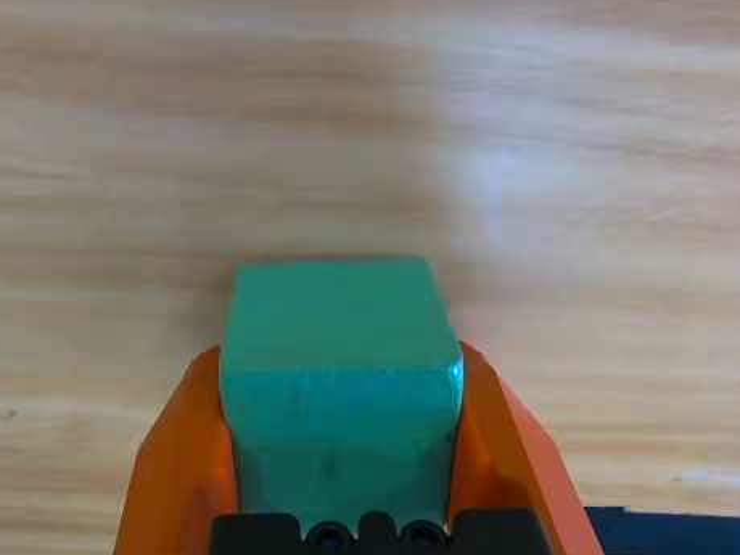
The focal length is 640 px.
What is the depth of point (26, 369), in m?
0.16
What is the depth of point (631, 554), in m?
0.18
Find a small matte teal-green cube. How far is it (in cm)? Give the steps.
Pixel: (340, 354)
Edge pixels: (222, 394), (460, 394)
Size in pixels = 460 - 222 = 238 px
True size ~ 4.0 cm
Distance from the camera = focal length * true size / size in pixels = 640 * 4.0 / 238 = 10.8 cm
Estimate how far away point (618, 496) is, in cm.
17.2
